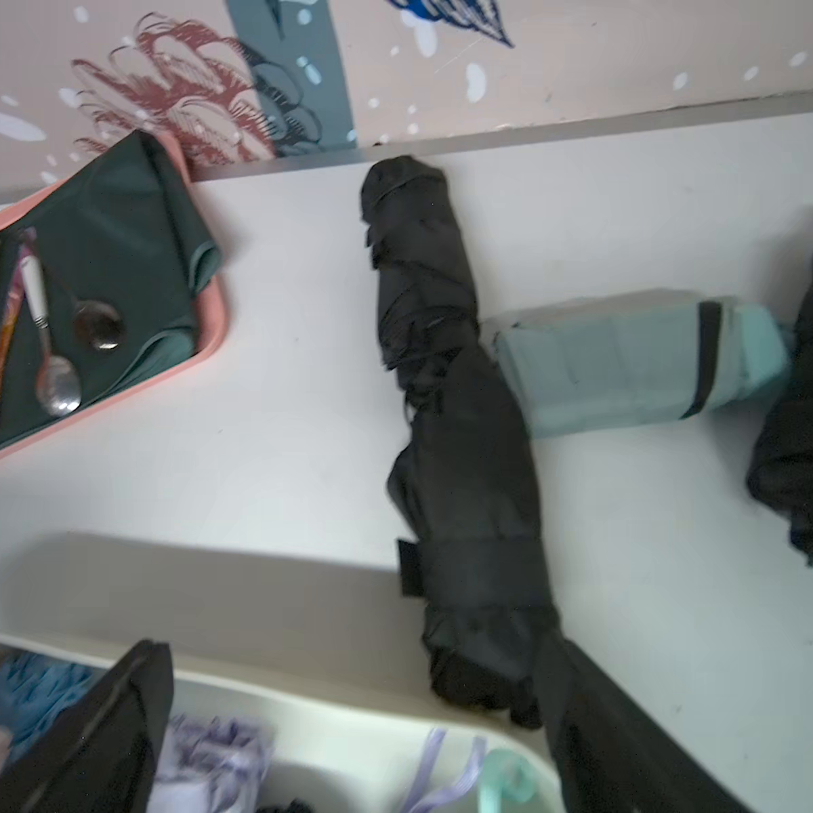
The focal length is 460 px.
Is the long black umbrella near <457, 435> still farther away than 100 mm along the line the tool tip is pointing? yes
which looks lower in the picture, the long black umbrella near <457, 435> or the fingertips the fingertips
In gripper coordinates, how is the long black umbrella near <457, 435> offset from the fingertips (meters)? 0.058 right / 0.039 down / 0.155 forward
